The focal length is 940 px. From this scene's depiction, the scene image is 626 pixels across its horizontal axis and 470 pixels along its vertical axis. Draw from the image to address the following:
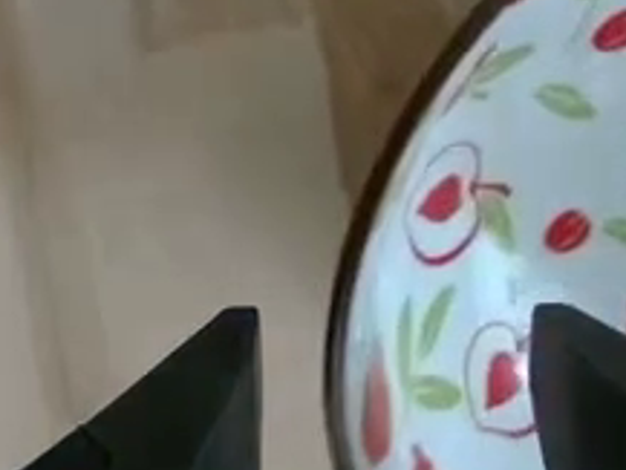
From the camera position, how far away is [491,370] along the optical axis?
161 millimetres

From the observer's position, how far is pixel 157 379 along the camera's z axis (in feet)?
0.282

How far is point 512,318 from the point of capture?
16.3cm

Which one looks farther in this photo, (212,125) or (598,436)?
(212,125)

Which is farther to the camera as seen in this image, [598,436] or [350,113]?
[350,113]

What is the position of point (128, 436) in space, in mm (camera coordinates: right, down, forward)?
(-14, 16, 74)

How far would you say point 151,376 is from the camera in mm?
87

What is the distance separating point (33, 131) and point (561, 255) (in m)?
0.090

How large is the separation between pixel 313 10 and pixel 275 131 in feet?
0.065

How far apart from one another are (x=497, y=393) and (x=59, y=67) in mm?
90

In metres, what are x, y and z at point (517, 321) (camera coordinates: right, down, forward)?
(0.036, 0.015, 0.163)

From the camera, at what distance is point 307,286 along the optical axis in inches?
6.29

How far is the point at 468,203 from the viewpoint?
5.98 inches

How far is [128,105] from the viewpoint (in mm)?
143

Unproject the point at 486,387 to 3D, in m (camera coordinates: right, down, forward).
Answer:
(0.030, 0.026, 0.161)

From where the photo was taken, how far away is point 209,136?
0.484 ft

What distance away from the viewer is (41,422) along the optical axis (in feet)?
0.522

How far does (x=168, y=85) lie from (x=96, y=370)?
5.0 cm

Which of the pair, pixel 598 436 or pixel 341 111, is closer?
pixel 598 436
